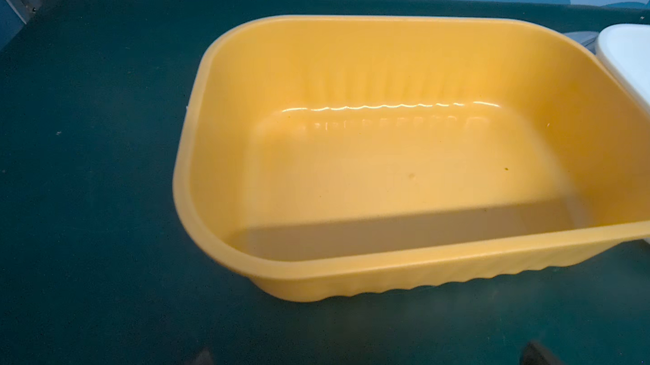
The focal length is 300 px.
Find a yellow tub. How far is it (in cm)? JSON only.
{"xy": [397, 152], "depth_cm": 21.8}
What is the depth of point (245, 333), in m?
0.147
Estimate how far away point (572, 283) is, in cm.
17.7
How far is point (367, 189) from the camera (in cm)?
19.8
